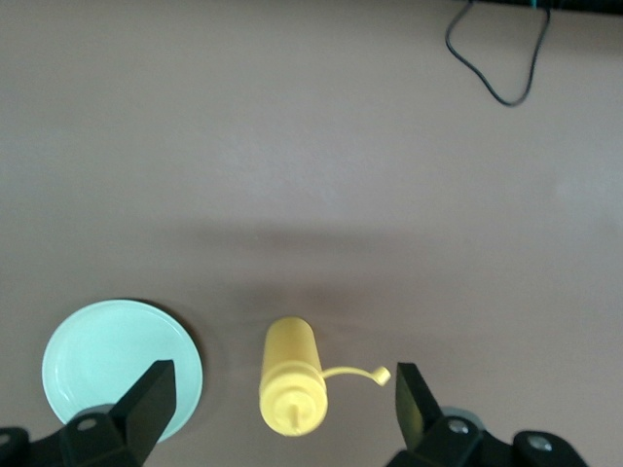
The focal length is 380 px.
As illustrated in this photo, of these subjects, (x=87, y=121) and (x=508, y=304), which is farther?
(x=508, y=304)

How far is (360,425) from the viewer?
20.67 inches

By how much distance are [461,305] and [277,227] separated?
0.272m

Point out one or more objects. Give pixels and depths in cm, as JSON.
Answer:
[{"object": "yellow plastic squeeze bottle", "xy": [293, 380], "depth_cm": 33.9}]

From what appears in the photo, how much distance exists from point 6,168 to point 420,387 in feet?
1.833

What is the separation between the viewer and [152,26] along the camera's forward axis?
459mm

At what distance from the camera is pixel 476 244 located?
1.660 ft

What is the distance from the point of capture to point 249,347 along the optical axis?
506 mm

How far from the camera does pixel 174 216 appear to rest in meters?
0.483

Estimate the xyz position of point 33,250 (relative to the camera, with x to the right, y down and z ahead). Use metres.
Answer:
(-0.360, 0.020, 0.479)

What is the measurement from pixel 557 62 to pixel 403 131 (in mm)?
221

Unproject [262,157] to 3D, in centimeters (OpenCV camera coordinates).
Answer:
(-6.6, -9.9, 48.1)

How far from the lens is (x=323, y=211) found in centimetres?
49.2

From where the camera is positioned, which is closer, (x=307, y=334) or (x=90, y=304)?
(x=307, y=334)

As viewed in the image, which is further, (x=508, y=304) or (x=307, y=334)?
(x=508, y=304)

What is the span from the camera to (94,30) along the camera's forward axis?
45.6 centimetres

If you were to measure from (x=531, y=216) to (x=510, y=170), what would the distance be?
0.226 feet

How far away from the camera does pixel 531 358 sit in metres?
0.527
